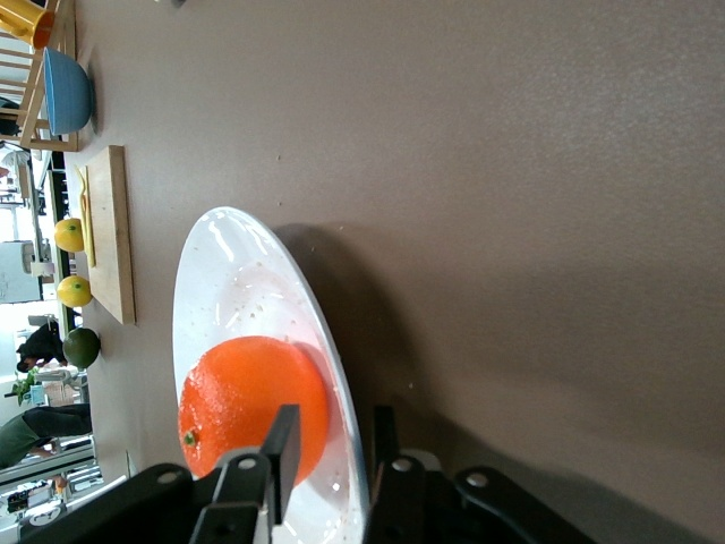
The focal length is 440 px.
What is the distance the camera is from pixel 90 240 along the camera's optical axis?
0.746 meters

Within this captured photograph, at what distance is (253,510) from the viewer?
0.304ft

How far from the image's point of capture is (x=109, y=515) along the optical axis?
0.315 ft

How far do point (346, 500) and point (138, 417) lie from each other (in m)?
0.578

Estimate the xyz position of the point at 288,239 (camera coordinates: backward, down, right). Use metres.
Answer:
(-0.243, -0.019, -0.043)

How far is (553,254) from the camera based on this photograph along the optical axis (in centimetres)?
12.4

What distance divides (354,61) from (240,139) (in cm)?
12.2

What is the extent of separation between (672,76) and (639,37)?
0.013 metres

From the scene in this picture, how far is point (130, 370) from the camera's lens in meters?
0.670

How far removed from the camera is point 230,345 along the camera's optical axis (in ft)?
0.625

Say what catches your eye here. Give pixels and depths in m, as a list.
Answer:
- plate (227, 283): 0.263 m

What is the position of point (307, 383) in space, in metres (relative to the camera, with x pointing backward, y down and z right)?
(-0.183, 0.046, -0.024)

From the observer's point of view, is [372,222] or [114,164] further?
[114,164]

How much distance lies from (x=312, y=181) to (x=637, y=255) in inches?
5.97

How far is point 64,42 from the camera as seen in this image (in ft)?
2.614

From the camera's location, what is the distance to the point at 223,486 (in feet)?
0.355

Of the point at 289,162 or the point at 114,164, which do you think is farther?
the point at 114,164

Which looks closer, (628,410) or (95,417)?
(628,410)
